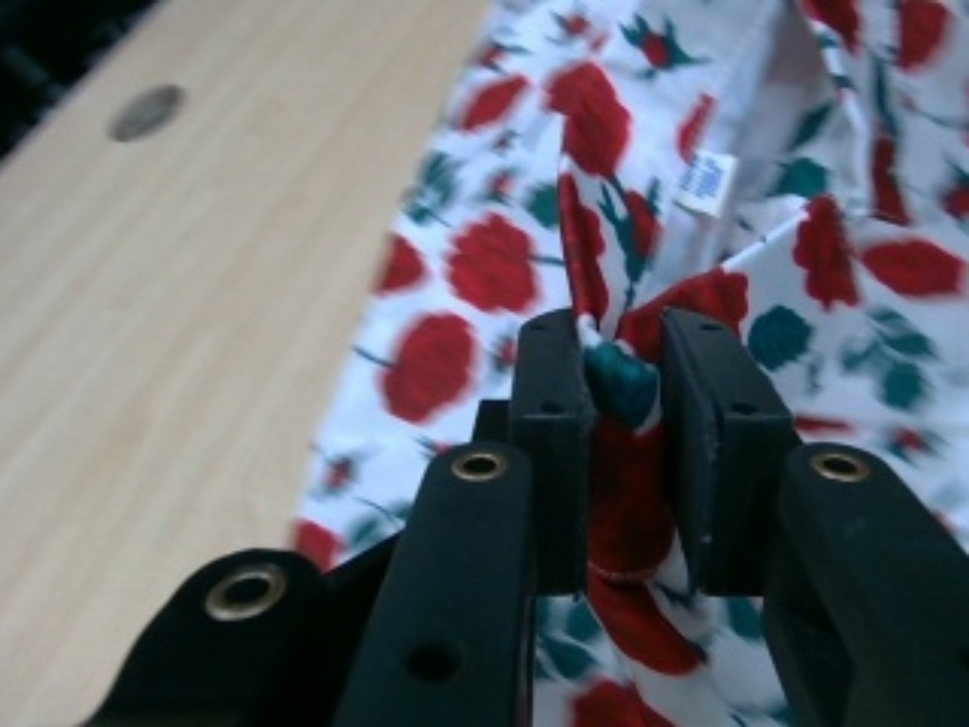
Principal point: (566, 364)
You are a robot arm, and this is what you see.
position of the small white tag wrt camera, x forward, y left, z up, units cm?
Answer:
17.9, -3.9, 5.2
